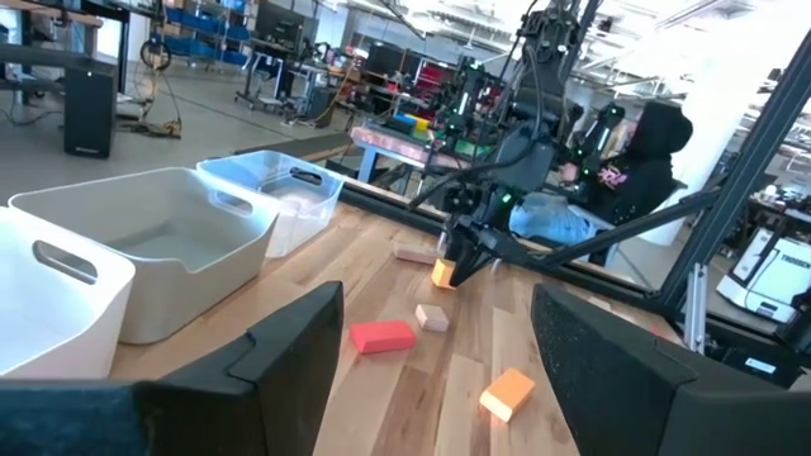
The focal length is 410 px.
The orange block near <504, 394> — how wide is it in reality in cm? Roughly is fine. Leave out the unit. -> 3
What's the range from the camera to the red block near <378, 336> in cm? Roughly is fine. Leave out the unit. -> 39
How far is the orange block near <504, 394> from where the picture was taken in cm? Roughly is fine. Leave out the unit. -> 37
